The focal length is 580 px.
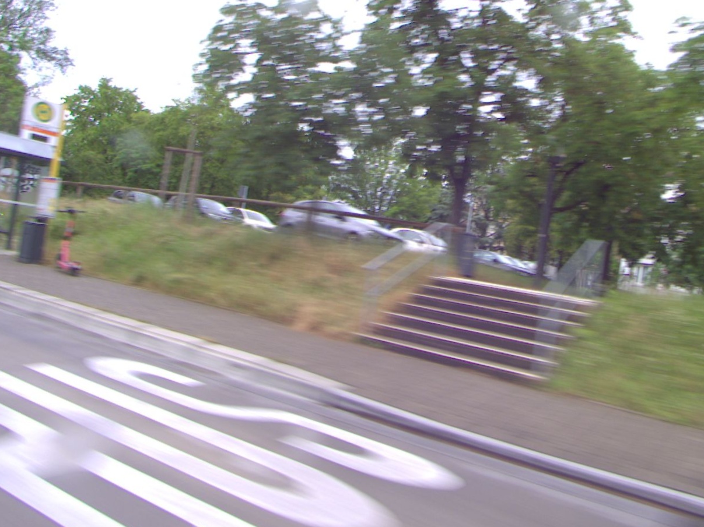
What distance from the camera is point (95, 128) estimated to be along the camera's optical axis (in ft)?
188

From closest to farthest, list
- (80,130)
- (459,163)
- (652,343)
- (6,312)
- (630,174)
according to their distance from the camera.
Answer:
(652,343) < (6,312) < (459,163) < (630,174) < (80,130)

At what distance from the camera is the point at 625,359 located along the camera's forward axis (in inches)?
278

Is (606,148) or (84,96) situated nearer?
(606,148)

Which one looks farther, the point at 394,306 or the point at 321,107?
the point at 321,107

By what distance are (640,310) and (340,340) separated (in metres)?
4.43

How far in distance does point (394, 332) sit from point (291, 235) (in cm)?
484

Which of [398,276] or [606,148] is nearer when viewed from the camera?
[398,276]

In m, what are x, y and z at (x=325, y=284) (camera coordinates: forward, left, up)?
(10.05, 0.43, -0.34)

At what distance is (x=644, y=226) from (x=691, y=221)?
2.06m

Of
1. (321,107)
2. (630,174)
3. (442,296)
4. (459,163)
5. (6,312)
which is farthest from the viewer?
(630,174)

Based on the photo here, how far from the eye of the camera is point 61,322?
8007 millimetres

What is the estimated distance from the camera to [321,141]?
11.0 metres

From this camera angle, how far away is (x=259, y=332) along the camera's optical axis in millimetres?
7948

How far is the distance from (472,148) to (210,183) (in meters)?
37.3

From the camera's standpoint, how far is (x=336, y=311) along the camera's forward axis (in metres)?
8.89

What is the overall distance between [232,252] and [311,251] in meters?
1.96

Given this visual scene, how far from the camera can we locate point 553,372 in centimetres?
699

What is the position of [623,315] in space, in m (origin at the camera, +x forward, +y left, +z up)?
(7.81, -3.85, -0.71)

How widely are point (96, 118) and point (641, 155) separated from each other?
192 ft

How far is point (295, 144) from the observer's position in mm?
10872

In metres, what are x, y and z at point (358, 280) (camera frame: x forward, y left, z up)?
(9.96, -0.14, -0.28)

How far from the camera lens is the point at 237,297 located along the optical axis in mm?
9853
